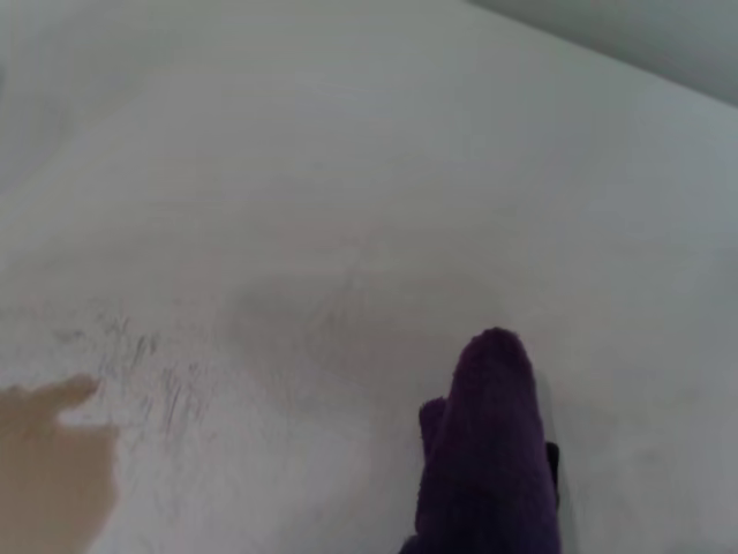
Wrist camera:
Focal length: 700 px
**Point [630, 164] vs point [271, 410]: is the first one farther from the camera?
[1] No
[2] Yes**
2

**Could you tell me how far apart point [551, 35] and point [543, 129] really are?
[1] 7.1 cm
[2] 3.9 cm
[3] 2.2 cm**
1

**Is point [543, 129] nearer the camera than point [130, 514] is?
[1] No
[2] Yes**
1

**Which is the far one, point [316, 173] or point [551, 35]?
[1] point [316, 173]
[2] point [551, 35]**
2

**depth of point [151, 137]
[1] 147.4 cm
[2] 310.0 cm
[3] 70.1 cm
[4] 33.3 cm**
4

**What's the length of the vector from point [151, 137] to point [130, 514]?
[1] 39.0 cm
[2] 18.0 cm**
2

